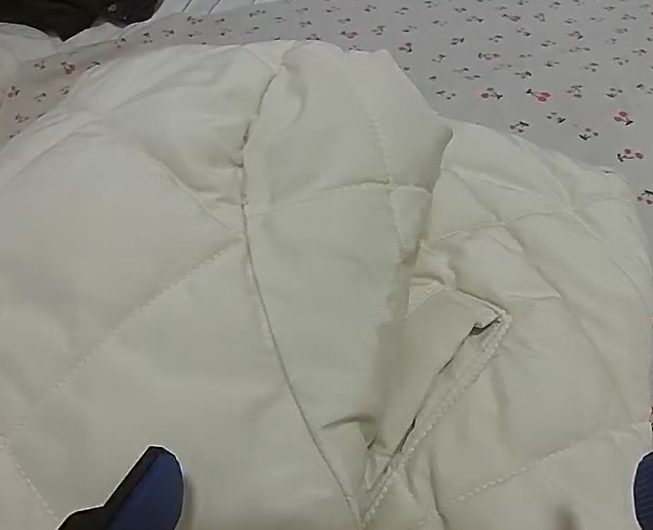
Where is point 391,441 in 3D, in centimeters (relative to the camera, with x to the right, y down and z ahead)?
(1.9, 5.3, 16.1)

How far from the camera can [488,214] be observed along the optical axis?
23.7 cm

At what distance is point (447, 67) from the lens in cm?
45.4

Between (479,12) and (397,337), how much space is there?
1.540 feet

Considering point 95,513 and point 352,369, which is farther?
point 352,369

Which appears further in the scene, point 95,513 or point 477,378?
point 477,378

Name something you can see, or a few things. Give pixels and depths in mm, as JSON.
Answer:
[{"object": "jacket", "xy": [298, 360], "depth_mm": 158}]

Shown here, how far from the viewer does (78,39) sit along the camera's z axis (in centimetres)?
64.1

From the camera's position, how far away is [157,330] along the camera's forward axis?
0.510 ft

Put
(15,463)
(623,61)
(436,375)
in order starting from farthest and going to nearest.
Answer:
(623,61) → (436,375) → (15,463)

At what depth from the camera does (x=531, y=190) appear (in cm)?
25.3

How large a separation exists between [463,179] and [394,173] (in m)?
0.072

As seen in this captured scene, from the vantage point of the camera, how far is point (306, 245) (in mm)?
175

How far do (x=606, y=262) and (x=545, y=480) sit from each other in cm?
11.2

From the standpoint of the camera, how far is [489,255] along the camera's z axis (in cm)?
21.4

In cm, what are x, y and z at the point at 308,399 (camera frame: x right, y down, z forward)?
(-0.5, 3.8, 15.3)

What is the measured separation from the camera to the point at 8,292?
16.5cm

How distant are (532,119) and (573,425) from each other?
273mm
